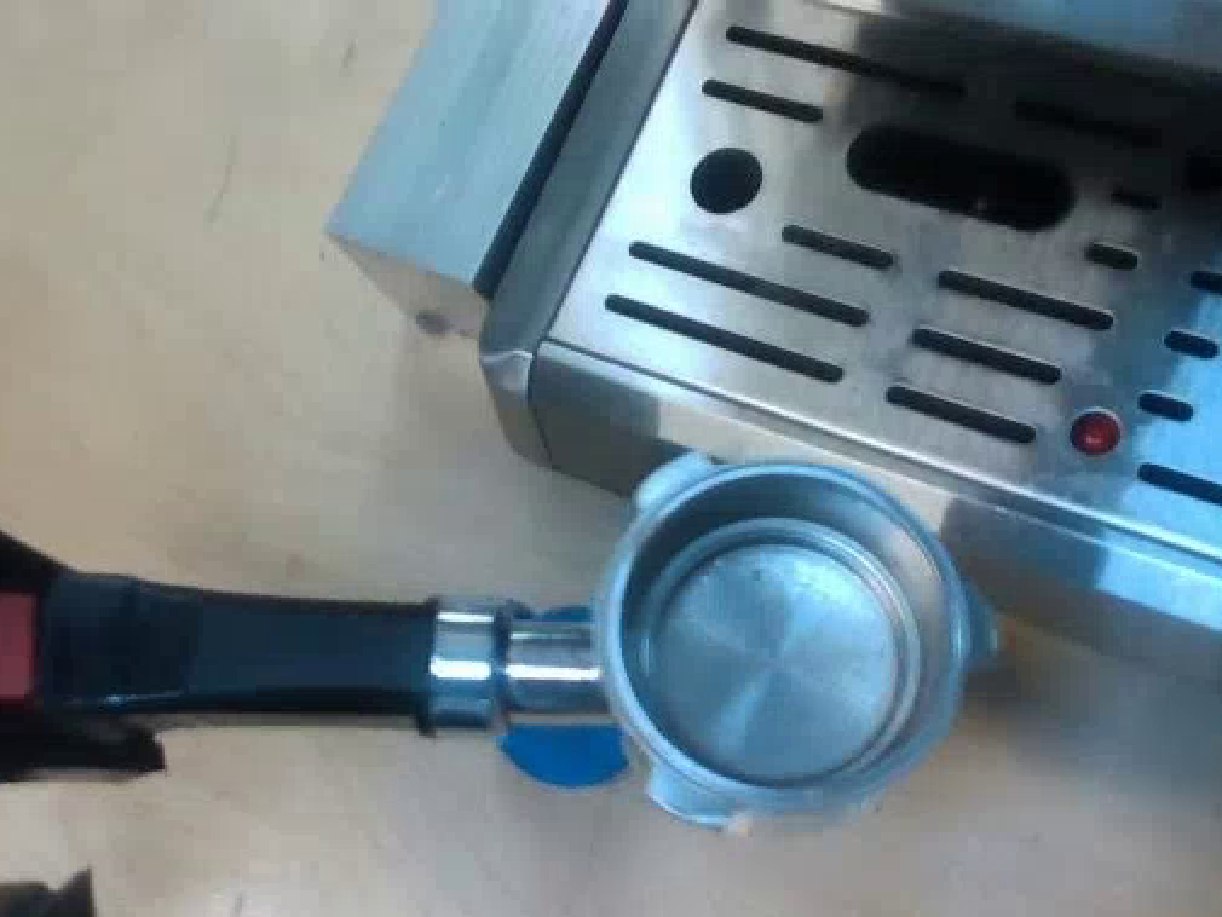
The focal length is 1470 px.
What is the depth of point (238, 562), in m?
0.464
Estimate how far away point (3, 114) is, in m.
0.538
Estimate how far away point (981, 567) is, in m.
0.355
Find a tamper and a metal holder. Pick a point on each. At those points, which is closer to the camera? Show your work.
Tamper: pixel (557, 756), depth: about 40.2 cm
Metal holder: pixel (787, 642), depth: about 25.1 cm
Depths: 25.1 < 40.2
Closer to the camera: metal holder
